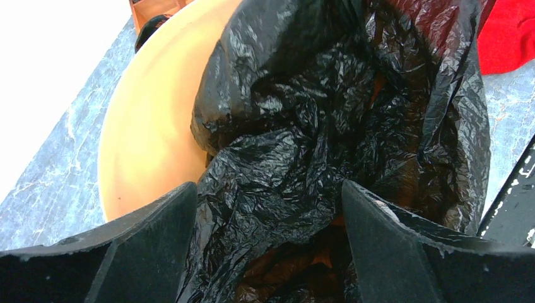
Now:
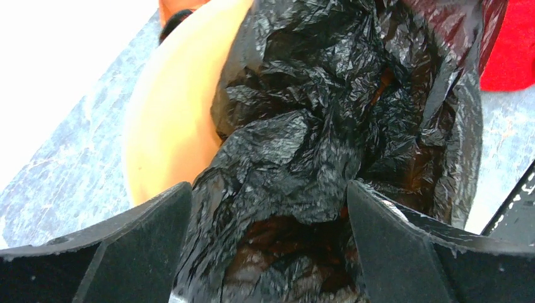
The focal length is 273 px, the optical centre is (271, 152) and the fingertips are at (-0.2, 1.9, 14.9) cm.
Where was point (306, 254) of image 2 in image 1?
[304, 286]
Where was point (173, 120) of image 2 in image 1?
[151, 142]
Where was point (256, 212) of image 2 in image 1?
[251, 248]
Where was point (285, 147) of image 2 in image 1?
[276, 169]
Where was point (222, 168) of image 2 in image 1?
[209, 194]
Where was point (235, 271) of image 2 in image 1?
out of view
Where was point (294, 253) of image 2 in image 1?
[291, 281]
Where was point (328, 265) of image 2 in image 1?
[326, 295]
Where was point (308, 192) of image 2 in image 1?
[302, 216]
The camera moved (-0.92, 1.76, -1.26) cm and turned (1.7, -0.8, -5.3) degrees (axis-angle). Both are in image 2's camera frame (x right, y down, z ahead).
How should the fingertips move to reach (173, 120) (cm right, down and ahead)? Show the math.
In image 1: (151, 142)
Lens distortion: small
Corrected for the turn = (151, 142) rotated by (-1.7, 0.8, 5.3) degrees = (157, 139)
Shift in y = 139 - 120 = 19 px
Pixels from centre = 139 - 152 = -13 px
Depth = (focal length * move down - pixels from centre * move ahead) / shift = (273 * 1.76 - (-13) * (-1.26)) / 19 = (480.48 - 16.38) / 19 = 464.1 / 19 = 24.4 cm
Right of the camera = (x - centre x) * depth / focal length = (173 - 271) * 24.4 / 273 = -8.8 cm
Down from the camera = (y - centre y) * depth / focal length = (120 - 152) * 24.4 / 273 = -2.9 cm
Offset = (right, down, depth) - fingertips = (-8.8, -2.9, 24.4) - (-0.2, 1.9, 14.9) = (-8.6, -4.8, 9.5) cm
Is that point where the fingertips would close? no
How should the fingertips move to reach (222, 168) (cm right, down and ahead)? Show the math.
In image 1: (209, 194)
Lens distortion: small
Corrected for the turn = (209, 194) rotated by (-1.7, 0.8, 5.3) degrees = (209, 196)
Shift in y = 196 - 168 = 28 px
Pixels from centre = 196 - 152 = 44 px
Depth = (focal length * move down - pixels from centre * move ahead) / shift = (273 * 1.76 - 44 * (-1.26)) / 28 = (480.48 - (-55.44)) / 28 = 535.92 / 28 = 19.1 cm
Right of the camera = (x - centre x) * depth / focal length = (222 - 271) * 19.1 / 273 = -3.4 cm
Down from the camera = (y - centre y) * depth / focal length = (168 - 152) * 19.1 / 273 = 1.1 cm
Offset = (right, down, depth) - fingertips = (-3.4, 1.1, 19.1) - (-0.2, 1.9, 14.9) = (-3.2, -0.8, 4.2) cm
Is that point where the fingertips would close? no
